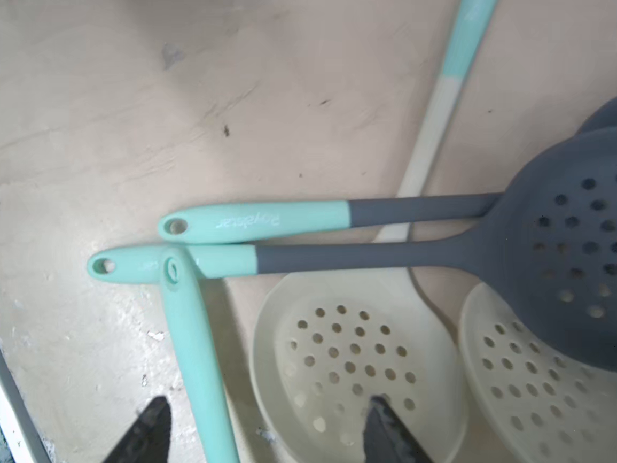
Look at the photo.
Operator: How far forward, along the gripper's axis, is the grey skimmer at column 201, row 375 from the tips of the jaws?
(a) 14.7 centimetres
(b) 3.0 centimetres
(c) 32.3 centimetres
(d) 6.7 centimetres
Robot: (d)
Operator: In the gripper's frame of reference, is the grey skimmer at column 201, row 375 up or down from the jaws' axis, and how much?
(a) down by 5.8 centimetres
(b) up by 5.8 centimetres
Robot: (a)
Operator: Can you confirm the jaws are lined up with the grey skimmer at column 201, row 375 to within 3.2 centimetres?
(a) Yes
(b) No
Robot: (b)
